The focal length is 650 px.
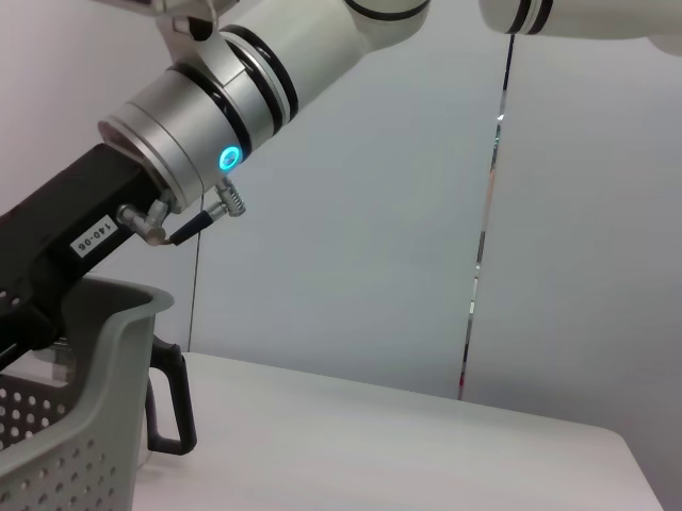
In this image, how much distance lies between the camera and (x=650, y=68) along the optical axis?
2.703 ft

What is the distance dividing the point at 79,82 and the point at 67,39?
2.04 inches

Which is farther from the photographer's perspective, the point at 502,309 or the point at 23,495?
the point at 502,309

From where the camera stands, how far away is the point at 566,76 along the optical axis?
0.841m

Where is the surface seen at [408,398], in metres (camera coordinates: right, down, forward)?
(0.095, 0.176, 0.825)

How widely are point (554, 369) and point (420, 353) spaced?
7.03 inches

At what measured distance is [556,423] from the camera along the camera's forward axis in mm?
798

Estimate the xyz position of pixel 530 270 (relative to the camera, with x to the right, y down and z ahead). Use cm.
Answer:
(26.2, 1.5, 87.0)

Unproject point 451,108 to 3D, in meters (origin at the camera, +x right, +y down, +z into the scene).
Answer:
(0.156, -0.203, 0.867)

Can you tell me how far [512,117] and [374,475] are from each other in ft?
1.654

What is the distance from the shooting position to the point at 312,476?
0.578 meters

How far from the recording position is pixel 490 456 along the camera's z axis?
67.3 centimetres

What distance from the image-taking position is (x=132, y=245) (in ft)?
2.691

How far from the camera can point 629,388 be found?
0.862 metres

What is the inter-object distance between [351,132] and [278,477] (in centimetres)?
49.2

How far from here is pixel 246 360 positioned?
3.102ft

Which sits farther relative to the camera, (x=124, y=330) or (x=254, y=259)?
(x=254, y=259)

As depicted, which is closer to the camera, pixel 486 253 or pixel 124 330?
pixel 124 330

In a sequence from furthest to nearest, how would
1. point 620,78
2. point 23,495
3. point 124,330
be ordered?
point 620,78, point 124,330, point 23,495

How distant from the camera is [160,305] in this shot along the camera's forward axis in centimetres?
30.4

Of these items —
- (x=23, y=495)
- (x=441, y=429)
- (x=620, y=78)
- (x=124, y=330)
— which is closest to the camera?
(x=23, y=495)

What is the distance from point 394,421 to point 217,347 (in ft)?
1.071

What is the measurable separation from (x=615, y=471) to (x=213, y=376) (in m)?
0.474
